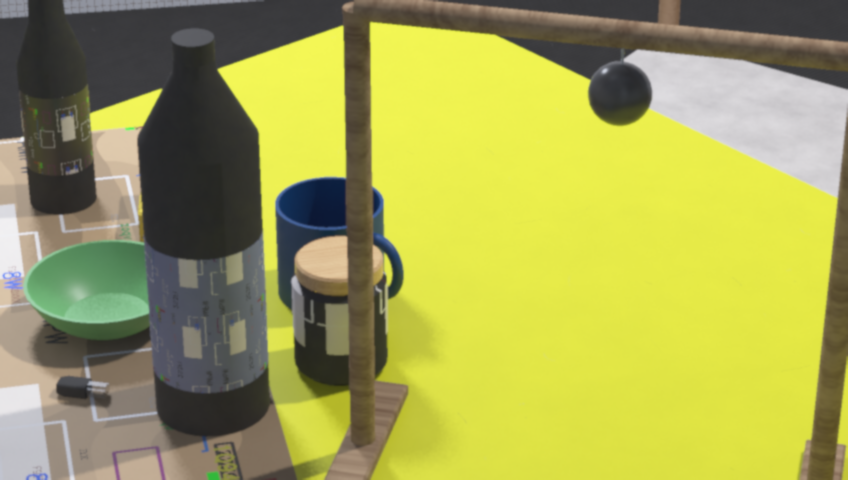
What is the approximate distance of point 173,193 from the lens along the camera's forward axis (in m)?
1.56

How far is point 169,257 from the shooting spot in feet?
5.23

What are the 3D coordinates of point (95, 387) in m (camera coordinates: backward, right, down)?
(-1.706, -0.254, 0.114)

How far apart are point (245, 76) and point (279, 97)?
6.0 cm

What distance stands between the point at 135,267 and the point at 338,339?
0.767 feet

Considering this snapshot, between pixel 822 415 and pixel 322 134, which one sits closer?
pixel 822 415

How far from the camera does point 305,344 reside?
1713 millimetres

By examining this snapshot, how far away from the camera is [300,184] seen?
183.8 cm

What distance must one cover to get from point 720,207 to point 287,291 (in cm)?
41.6

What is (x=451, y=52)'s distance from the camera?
7.404 feet

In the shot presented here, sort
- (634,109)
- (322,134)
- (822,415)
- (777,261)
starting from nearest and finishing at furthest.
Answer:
(634,109) < (822,415) < (777,261) < (322,134)

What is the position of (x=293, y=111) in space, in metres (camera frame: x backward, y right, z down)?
(-2.140, -0.127, -0.125)

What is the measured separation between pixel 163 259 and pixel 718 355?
46.3 centimetres

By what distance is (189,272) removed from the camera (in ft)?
5.23

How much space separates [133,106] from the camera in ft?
7.05

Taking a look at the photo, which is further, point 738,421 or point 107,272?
point 107,272

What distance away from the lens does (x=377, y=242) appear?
1.78 metres
